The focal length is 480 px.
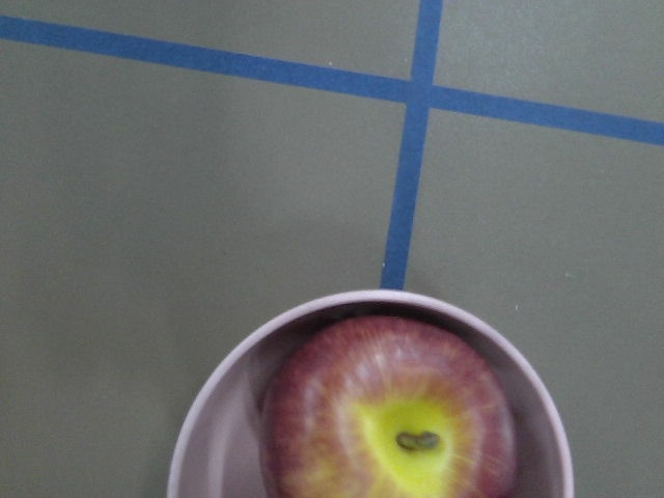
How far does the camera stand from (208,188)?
199 mm

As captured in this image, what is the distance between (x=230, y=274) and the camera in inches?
7.80

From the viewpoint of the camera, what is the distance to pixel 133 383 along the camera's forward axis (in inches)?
7.69

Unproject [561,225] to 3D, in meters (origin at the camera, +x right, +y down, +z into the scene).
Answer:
(0.097, -0.011, 0.204)

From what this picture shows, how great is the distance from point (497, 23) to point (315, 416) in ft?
0.58

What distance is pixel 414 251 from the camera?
20.1 centimetres

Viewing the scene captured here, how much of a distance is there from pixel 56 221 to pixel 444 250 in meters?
0.16

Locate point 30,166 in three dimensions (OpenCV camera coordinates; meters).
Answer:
(-0.124, -0.035, 0.197)

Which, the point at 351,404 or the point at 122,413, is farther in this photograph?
the point at 122,413

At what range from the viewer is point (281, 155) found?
0.659ft

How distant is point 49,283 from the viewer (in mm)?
196

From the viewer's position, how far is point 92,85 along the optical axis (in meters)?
0.20

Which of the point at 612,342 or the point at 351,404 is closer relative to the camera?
the point at 351,404

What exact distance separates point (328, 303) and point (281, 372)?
3.0 centimetres

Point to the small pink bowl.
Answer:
(231, 354)

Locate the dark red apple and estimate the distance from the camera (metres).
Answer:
[389,415], 0.155 metres

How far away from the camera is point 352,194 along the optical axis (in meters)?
0.20

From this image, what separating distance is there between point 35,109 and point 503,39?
19.9cm
